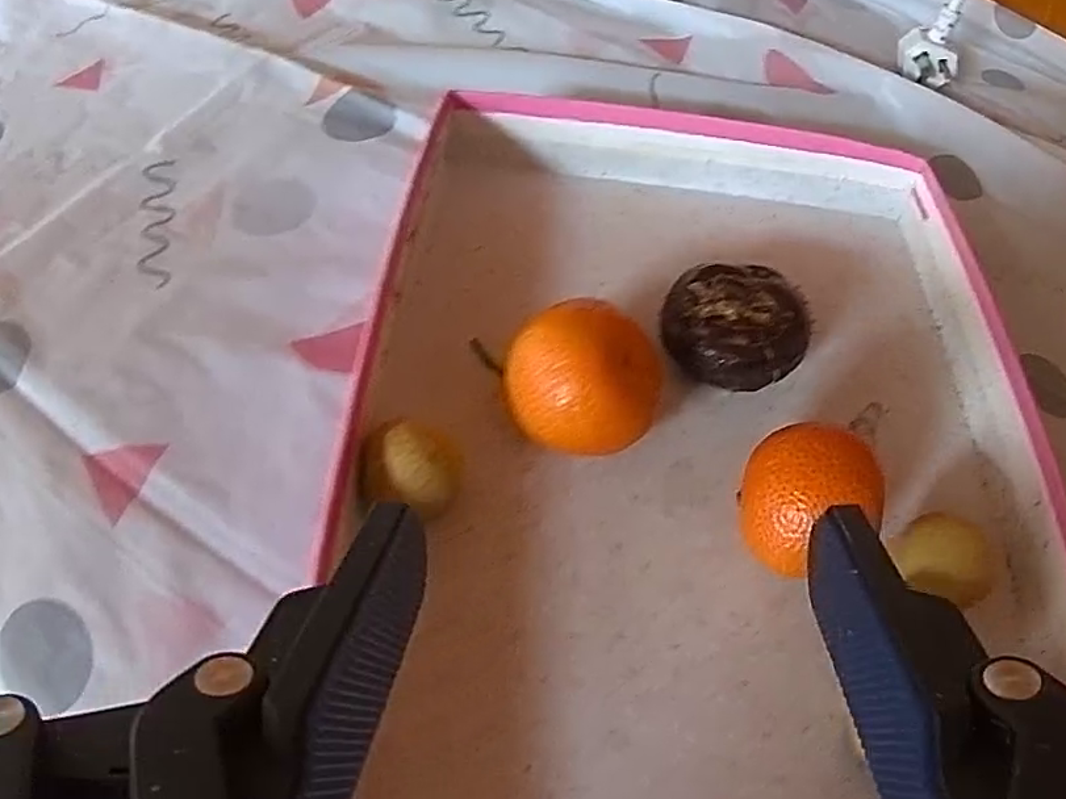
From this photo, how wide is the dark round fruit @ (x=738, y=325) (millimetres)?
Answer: approx. 44 mm
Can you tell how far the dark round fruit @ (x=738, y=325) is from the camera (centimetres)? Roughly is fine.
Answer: approx. 23 cm
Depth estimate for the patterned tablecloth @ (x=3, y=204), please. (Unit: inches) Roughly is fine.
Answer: approx. 10 in
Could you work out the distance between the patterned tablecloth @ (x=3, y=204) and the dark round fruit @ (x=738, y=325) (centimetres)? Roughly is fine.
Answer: approx. 27 cm
